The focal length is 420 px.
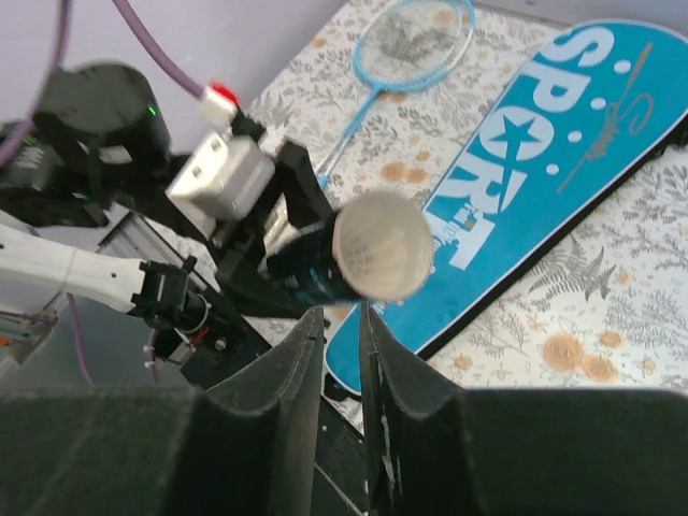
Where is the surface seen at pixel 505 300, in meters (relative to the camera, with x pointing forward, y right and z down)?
(0.551, 0.211, 0.049)

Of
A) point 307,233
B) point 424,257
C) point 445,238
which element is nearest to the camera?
point 424,257

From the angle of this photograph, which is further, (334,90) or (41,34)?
(334,90)

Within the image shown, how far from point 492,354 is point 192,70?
719 mm

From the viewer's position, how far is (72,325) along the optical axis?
0.785m

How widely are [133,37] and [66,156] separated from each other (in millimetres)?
537

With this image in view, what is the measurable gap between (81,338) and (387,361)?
33.02 inches

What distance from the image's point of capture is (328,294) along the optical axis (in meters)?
0.265

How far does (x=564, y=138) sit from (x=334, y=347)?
0.442m

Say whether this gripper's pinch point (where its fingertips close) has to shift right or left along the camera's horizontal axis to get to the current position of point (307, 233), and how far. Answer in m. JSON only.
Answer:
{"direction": "left", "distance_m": 0.023}

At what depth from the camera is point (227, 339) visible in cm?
66.0

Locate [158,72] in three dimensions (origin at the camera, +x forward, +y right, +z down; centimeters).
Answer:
(74.5, -33.1, -33.9)

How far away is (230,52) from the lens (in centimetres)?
82.1

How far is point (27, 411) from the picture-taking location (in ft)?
0.109

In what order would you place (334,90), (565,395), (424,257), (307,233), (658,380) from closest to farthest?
(565,395) < (424,257) < (307,233) < (658,380) < (334,90)

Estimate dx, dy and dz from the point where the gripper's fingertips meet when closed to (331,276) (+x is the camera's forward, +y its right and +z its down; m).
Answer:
(0.095, -0.006, -0.011)

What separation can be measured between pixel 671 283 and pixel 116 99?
1.949 ft

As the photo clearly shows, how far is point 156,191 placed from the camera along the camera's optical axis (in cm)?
30.7

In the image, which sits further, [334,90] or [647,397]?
[334,90]

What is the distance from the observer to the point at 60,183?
0.304 metres

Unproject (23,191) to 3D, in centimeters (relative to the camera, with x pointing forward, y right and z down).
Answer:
(29.9, -23.0, -5.1)

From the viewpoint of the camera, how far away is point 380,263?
249mm

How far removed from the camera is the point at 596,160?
0.566 meters

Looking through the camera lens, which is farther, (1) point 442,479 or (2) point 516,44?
(2) point 516,44

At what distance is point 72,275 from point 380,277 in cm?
45.1

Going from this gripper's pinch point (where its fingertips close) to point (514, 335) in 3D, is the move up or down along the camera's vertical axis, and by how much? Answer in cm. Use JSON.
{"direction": "down", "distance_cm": 7.3}

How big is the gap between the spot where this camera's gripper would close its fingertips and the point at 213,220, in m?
0.157
